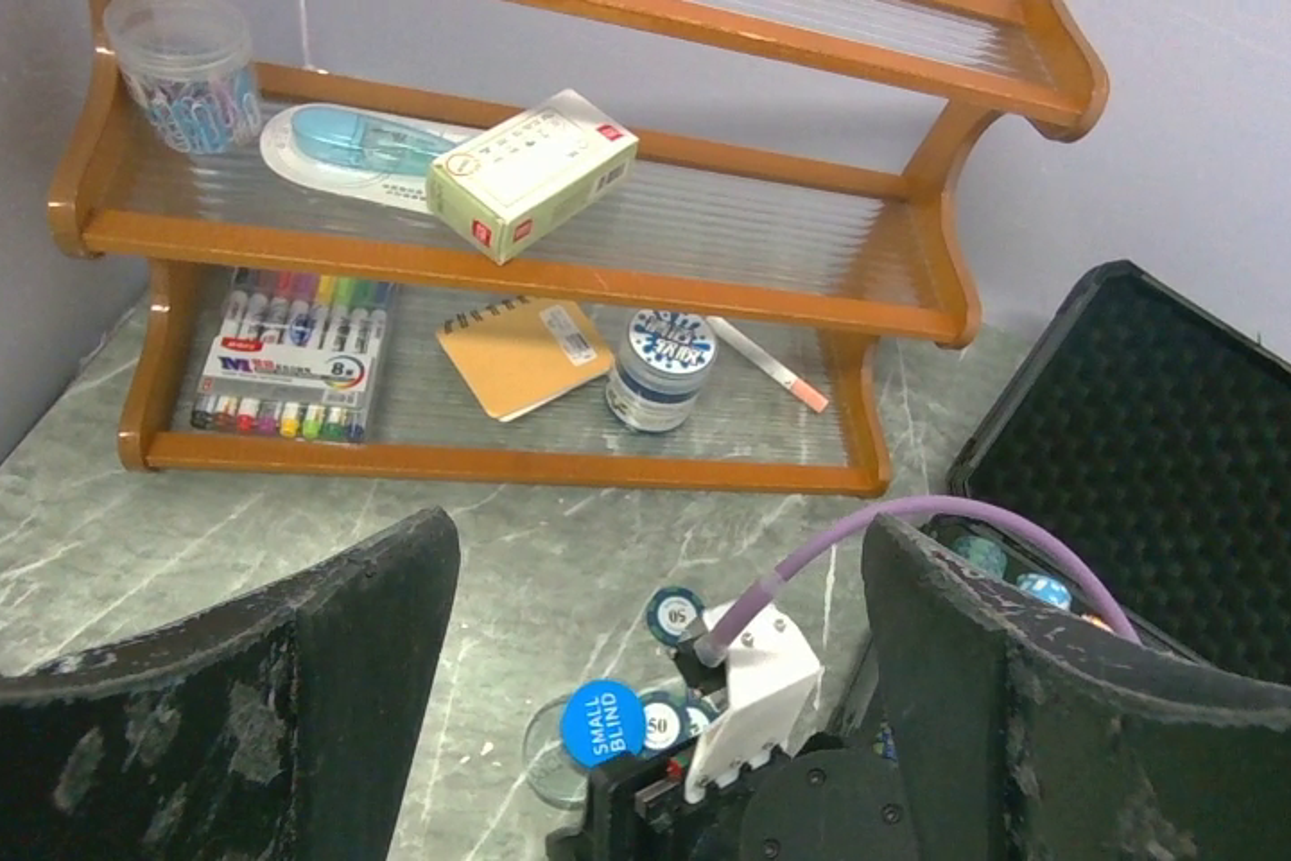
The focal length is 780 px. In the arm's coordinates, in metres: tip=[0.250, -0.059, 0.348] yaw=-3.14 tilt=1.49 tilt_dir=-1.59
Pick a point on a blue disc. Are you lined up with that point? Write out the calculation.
Blue disc: at (605, 713)
Going straight down, the gripper lands at: (484, 803)
Gap right in the image ≈ 0.059 m
Gap up in the image ≈ 0.049 m
Image right, in the arm's axes = (cos(yaw), sin(yaw)) = (cos(-3.14), sin(-3.14)) = (-1.000, -0.002)
Image up, in the arm's axes = (-sin(yaw), cos(yaw)) = (0.002, -1.000)
Move = gap right × image right + gap up × image up = 0.059 × (-1.000, -0.002) + 0.049 × (0.002, -1.000) = (-0.059, -0.049) m
New position = tip + move = (0.250, -0.059) + (-0.059, -0.049) = (0.191, -0.108) m
Length of the move = √((-0.059)² + (-0.049)²) = 0.077 m
Lined up (within 0.02 m)? 0.077 ≥ 0.02, so no
